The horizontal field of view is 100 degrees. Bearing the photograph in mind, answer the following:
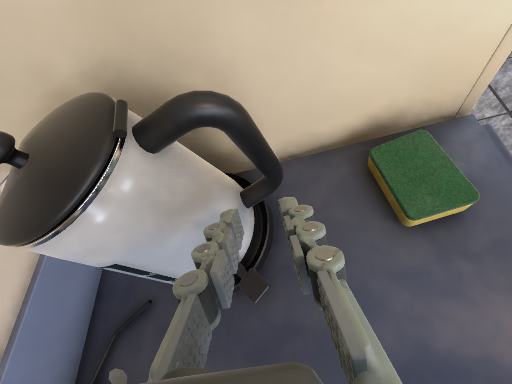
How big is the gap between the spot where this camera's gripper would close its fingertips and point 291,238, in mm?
43

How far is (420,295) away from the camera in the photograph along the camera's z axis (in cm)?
21.6

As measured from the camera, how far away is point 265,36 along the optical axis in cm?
18.3

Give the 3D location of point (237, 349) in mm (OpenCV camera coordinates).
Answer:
(-22, 187, 257)

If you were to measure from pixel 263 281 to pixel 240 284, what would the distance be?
2.8cm

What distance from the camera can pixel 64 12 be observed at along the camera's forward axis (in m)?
0.16

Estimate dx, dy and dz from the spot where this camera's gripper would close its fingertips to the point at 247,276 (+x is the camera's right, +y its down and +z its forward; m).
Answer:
(-0.013, 0.071, 0.098)

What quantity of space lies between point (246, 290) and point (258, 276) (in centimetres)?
2.0

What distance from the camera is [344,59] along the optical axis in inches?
8.05

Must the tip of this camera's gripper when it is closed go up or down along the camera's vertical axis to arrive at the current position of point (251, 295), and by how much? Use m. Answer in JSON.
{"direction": "down", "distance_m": 0.087}

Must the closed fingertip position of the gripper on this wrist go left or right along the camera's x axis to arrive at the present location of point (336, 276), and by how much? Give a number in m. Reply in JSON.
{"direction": "right", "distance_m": 0.028}

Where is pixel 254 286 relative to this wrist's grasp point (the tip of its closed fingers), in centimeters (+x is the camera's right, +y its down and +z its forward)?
(-0.5, 7.9, 9.0)

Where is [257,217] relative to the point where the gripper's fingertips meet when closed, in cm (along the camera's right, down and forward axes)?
(-0.1, 0.9, 14.6)

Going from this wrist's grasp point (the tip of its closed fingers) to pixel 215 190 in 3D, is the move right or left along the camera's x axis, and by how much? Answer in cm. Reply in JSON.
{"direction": "left", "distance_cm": 4.3}

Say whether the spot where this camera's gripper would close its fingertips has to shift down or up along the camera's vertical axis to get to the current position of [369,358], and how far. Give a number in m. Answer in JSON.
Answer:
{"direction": "down", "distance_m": 0.016}

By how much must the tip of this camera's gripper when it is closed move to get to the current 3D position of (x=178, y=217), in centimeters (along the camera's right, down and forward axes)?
(-6.5, -0.5, 2.6)

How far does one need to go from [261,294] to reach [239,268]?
0.126ft

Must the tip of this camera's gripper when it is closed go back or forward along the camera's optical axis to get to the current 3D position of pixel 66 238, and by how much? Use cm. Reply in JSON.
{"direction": "back", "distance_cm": 1.8}

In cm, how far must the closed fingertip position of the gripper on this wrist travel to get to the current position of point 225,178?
12.0

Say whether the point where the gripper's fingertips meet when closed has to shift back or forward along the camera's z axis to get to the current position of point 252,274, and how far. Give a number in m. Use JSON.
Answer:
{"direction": "forward", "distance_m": 0.096}
